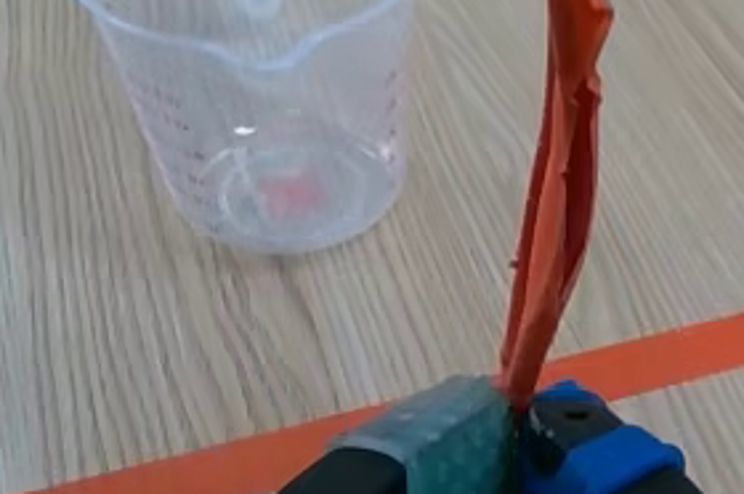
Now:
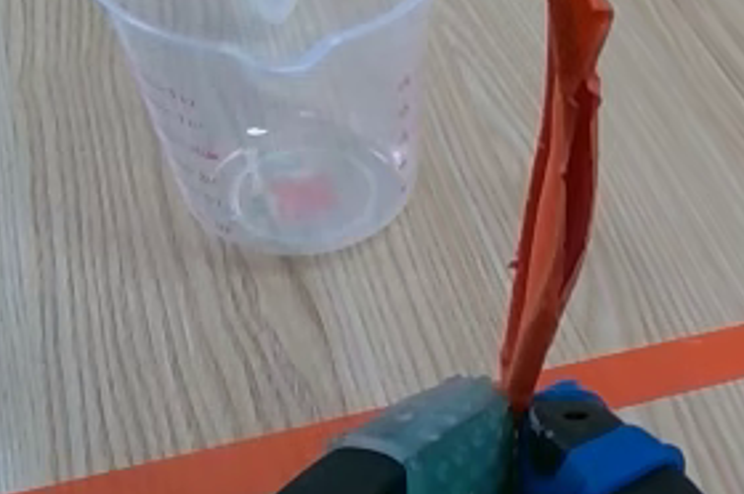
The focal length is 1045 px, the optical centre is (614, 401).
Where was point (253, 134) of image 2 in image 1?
[241, 133]
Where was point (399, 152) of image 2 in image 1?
[388, 148]
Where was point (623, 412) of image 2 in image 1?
[619, 408]
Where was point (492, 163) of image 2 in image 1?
[482, 158]
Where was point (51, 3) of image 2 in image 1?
[37, 6]
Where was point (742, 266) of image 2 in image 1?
[734, 257]
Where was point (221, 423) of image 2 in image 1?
[214, 423]
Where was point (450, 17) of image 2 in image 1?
[438, 12]
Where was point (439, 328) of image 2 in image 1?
[431, 323]
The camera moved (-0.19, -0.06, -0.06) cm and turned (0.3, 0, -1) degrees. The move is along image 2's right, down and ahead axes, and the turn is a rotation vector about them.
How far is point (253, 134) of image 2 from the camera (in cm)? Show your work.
Match in image 1: (241, 133)
Lens distortion: small
Corrected for the turn = (241, 133) rotated by (-0.3, 0, 1) degrees = (246, 132)
Parallax in x = 246 − 253 = -7 px, too small to triangulate
Depth by eye ≈ 27.8 cm
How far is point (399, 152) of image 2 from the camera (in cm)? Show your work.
Match in image 1: (388, 148)
Lens distortion: small
Corrected for the turn = (388, 148) rotated by (-0.3, 0, 1) degrees = (393, 150)
Parallax in x = 393 − 399 = -6 px, too small to triangulate
Depth by eye ≈ 31.2 cm
